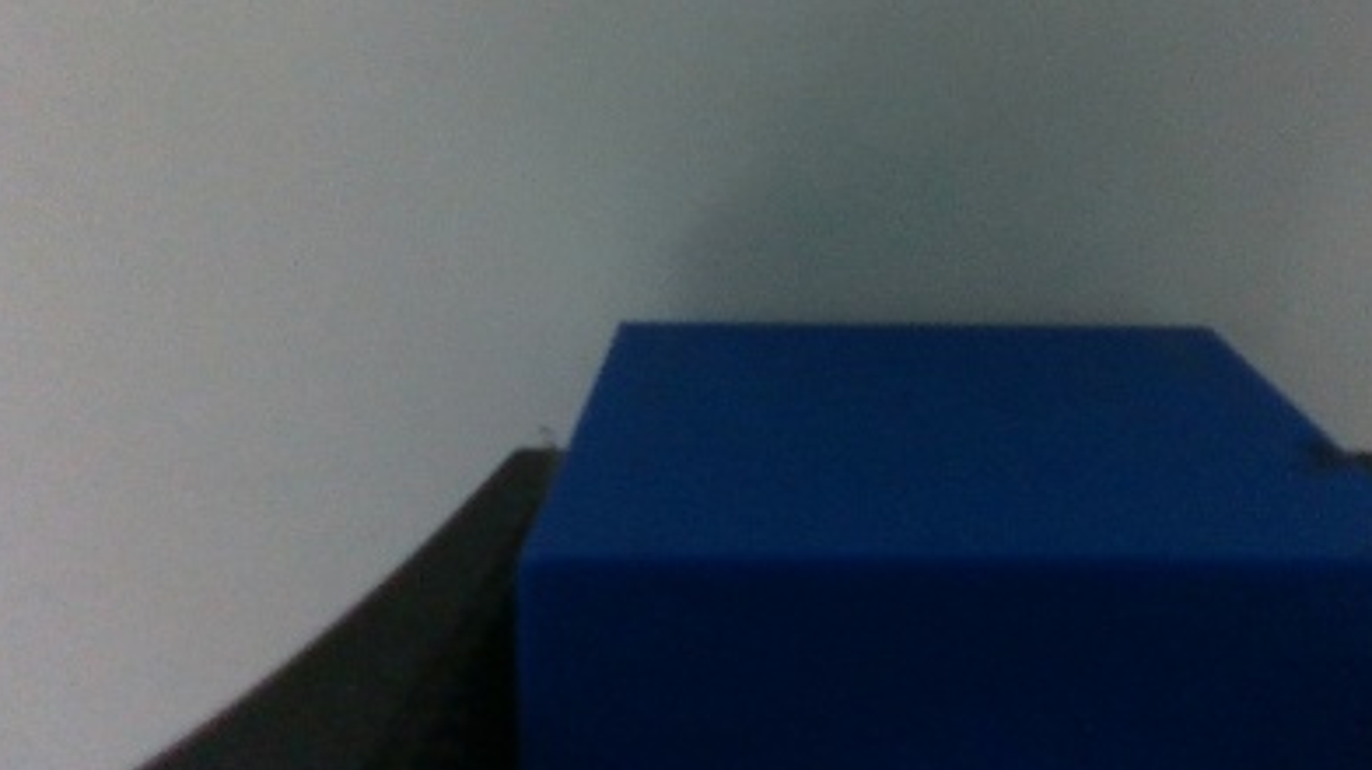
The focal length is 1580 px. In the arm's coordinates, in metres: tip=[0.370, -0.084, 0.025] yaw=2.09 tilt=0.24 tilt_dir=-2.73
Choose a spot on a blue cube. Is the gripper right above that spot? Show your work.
Blue cube: at (981, 554)
Spot straight below the gripper: (939, 586)
Error right in the image ≈ 0.001 m
Error up in the image ≈ 0.010 m
Image right, in the arm's axes = (cos(yaw), sin(yaw)) = (cos(2.09), sin(2.09)) = (-0.496, 0.868)
Image up, in the arm's axes = (-sin(yaw), cos(yaw)) = (-0.868, -0.496)
Move = error right * image right + error up * image up = 0.001 * (-0.496, 0.868) + 0.010 * (-0.868, -0.496) = (-0.009, -0.004) m
Goal = tip + move = (0.370, -0.084) + (-0.009, -0.004) = (0.361, -0.088) m
Distance to move = sqrt((-0.009)^2 + (-0.004)^2) = 0.010 m
Lined up (within 0.02 m)? 0.010 < 0.02, so yes
